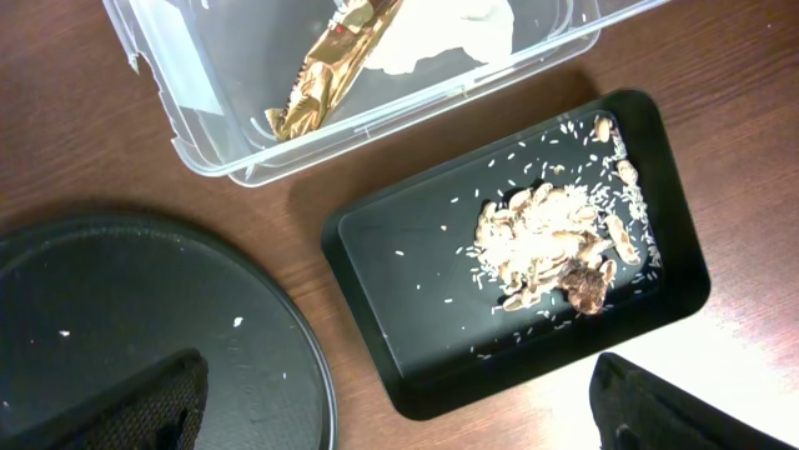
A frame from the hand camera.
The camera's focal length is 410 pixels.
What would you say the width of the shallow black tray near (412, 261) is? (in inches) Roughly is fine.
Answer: 7in
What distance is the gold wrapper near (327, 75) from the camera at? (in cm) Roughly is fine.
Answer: 29cm
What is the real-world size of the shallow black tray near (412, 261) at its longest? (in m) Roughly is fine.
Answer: 0.27m
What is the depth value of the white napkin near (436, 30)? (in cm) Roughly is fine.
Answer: 30cm
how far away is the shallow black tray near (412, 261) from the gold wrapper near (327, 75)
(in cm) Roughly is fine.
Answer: 16cm
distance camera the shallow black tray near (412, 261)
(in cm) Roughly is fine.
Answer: 35cm
